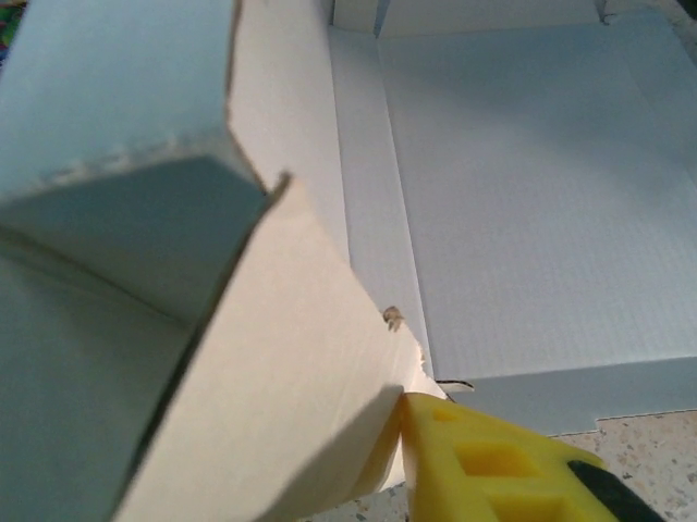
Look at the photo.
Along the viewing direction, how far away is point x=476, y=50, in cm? Close to 25 cm.
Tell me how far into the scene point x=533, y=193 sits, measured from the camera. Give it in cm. About 20 cm.
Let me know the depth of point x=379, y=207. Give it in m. Estimated at 0.20 m.
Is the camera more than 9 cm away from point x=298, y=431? No
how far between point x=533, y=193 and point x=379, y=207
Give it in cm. 7 cm or so.
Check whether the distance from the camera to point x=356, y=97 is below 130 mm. No
